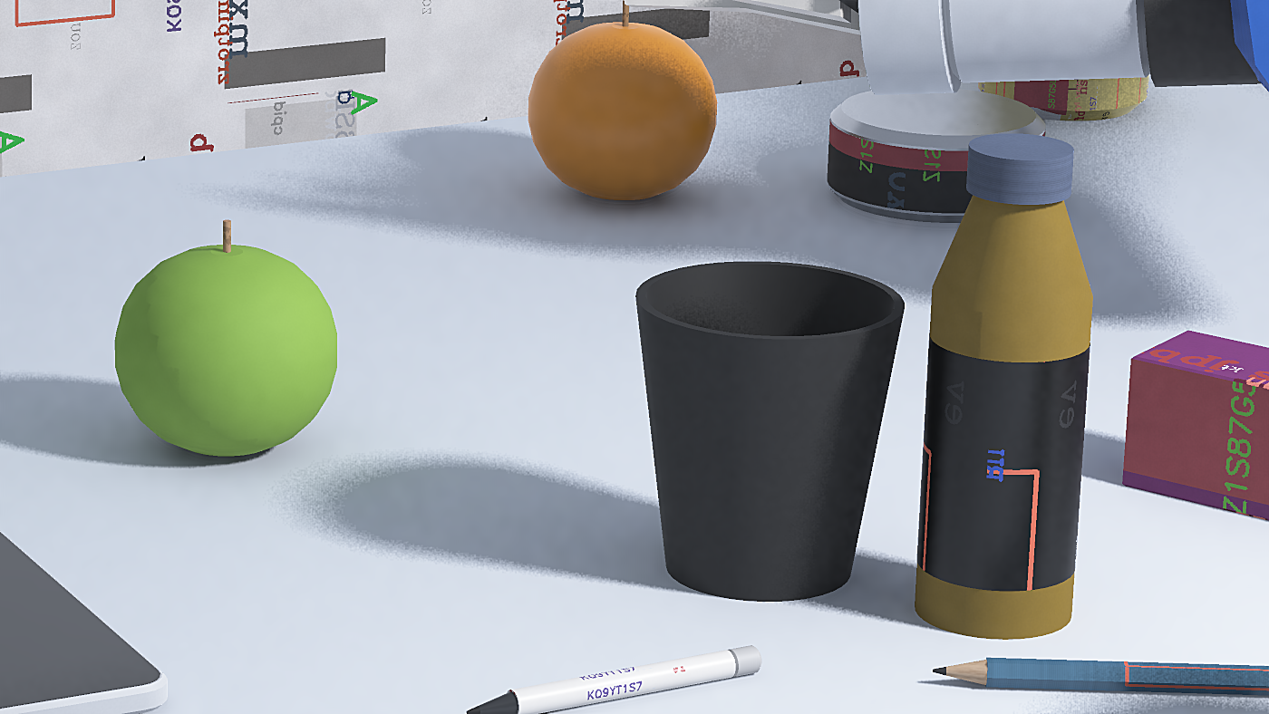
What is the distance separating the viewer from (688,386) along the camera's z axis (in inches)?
49.72

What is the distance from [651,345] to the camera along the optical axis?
50.10 inches

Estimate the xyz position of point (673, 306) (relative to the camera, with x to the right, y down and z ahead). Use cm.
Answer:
(1.2, -1.5, 130.8)

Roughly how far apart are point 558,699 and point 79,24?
33.49 inches

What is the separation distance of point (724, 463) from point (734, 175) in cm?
48.8

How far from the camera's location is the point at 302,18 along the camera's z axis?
203.3 cm

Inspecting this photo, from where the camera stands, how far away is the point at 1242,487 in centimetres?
136.8

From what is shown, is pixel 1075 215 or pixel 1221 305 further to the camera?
pixel 1075 215

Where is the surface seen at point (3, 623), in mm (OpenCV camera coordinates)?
(-178, 75, 1224)

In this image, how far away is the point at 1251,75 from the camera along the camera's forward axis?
1.50 metres

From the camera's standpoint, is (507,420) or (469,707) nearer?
(469,707)

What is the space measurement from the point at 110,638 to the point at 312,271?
0.40m

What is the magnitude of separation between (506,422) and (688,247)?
0.22 metres

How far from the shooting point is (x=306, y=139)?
2052mm

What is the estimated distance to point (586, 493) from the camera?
1.37 m

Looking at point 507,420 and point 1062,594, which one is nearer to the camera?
point 1062,594

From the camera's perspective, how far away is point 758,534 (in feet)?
4.18

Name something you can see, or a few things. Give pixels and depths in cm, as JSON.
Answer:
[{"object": "pen", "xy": [624, 682], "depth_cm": 120.4}, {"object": "cup", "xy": [764, 420], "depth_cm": 125.8}]
